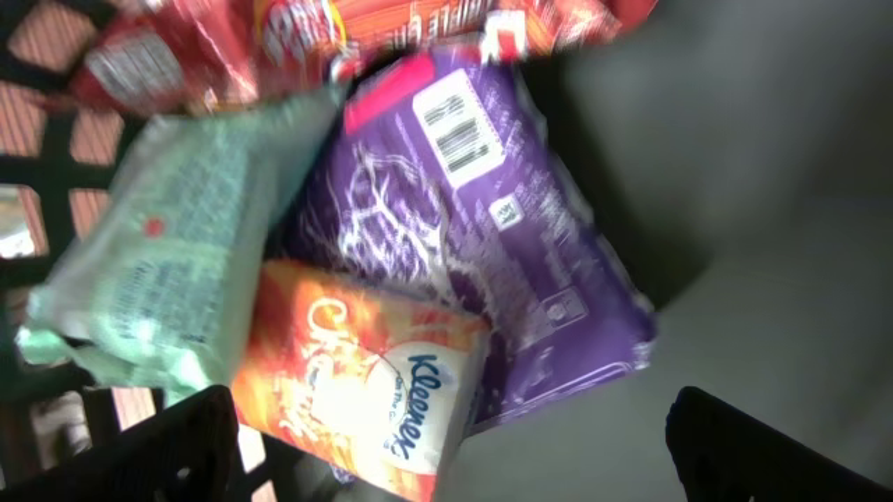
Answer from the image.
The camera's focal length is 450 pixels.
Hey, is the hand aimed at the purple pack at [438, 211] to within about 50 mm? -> Yes
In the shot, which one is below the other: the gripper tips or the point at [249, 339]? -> The gripper tips
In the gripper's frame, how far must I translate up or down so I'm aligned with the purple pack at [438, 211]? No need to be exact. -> 0.02 m up
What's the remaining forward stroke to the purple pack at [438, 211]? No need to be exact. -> ~0.06 m
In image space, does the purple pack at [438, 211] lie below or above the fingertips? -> Above
